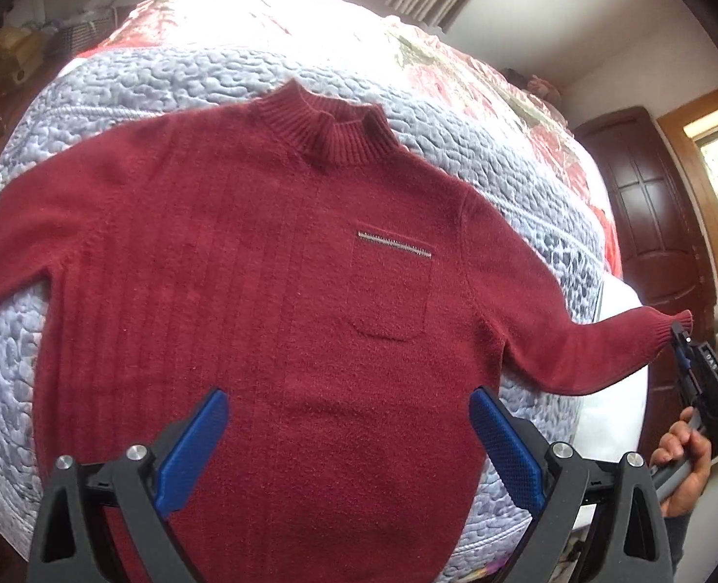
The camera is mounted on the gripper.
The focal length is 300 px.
Operator: I want to know how far the lavender quilt at <520, 166> is from the camera.
Robot: about 38.2 centimeters
Operator: Please tell me the depth of the point at <515, 189> as seen from the camera.
Robot: about 37.4 centimeters
Operator: Which is farther from the spot the photo was taken from, the chest pocket at <388, 288> or the point at <463, 100>?
Robot: the point at <463, 100>
Operator: Does the point at <426, 53> fall at a range of less than 50 centimeters from the camera? Yes or no?
Robot: no
Operator: Let me check the distance from the chest pocket at <388, 288> to the point at <515, 189>.
Robot: about 25.9 centimeters
Operator: What is the depth value of the point at <374, 119>?
Robot: about 29.6 centimeters
Operator: What's the range from the camera to the point at <158, 230>?
Robot: about 21.9 centimeters
